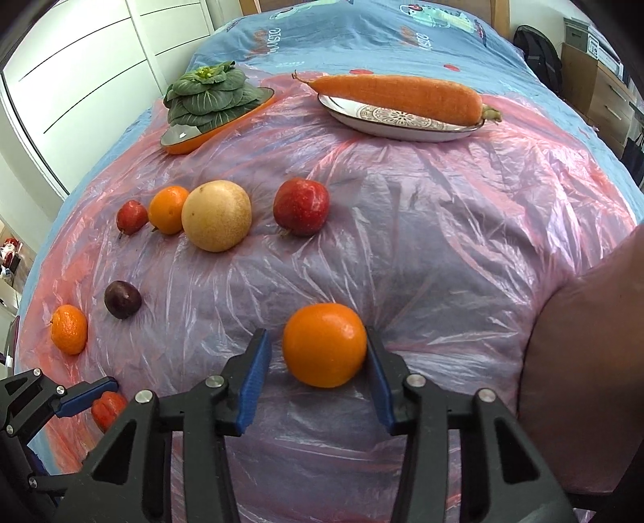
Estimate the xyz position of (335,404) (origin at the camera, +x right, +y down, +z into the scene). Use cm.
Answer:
(0.9, 5.9, 9.6)

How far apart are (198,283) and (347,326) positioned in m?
0.096

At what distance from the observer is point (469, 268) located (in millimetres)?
110

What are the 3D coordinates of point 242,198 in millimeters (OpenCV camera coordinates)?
(-47, -46, 153)

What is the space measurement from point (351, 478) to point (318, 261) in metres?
0.109

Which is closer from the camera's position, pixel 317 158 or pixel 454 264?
pixel 454 264

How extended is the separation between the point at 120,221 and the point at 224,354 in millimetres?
175

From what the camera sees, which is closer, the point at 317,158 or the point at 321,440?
the point at 321,440

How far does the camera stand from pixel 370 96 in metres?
0.203

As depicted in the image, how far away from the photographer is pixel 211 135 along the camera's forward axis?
0.226m

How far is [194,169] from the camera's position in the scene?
0.206 m

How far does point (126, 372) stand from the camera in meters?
0.116

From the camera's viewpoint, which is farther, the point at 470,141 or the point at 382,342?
the point at 470,141

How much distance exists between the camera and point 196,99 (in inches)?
8.67

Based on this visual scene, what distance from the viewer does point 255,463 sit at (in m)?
0.085

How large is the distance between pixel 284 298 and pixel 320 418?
6.2cm

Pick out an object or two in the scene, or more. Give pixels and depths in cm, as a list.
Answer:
- orange [324,344]: 9.3 cm

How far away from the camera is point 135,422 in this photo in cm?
5.0
